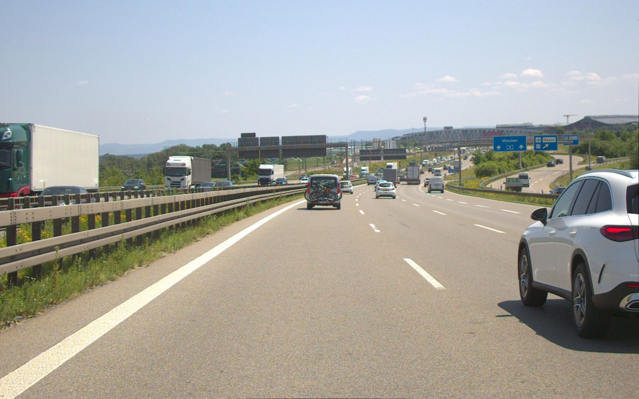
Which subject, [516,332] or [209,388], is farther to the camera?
[516,332]

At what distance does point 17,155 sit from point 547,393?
144ft

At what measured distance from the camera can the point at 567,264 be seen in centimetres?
1202

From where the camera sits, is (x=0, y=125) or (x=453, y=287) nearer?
(x=453, y=287)

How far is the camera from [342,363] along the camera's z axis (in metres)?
9.59

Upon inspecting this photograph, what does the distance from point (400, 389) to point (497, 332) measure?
339 cm

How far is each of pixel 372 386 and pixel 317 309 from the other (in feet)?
16.4

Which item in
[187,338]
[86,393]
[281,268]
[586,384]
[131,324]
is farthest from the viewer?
[281,268]

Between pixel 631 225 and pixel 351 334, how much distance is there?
2.98 m

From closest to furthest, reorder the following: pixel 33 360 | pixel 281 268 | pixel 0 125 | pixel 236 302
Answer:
pixel 33 360, pixel 236 302, pixel 281 268, pixel 0 125

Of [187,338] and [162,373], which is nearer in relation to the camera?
[162,373]

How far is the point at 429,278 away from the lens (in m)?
17.9

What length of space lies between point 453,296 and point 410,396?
7.14 metres

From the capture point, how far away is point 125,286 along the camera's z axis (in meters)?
16.2

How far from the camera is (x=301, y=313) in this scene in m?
13.0

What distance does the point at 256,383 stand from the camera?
8.57 m

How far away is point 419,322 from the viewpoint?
486 inches

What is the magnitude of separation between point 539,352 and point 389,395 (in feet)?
8.76

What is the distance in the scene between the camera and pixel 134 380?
8.66 meters

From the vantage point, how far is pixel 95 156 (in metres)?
58.6

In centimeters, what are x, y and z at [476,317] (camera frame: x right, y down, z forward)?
(178, 136, 1275)

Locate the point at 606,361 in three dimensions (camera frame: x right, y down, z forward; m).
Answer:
(2.47, 1.42, 9.76)

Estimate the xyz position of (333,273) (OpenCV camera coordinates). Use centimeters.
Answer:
(28, 128, 1887)
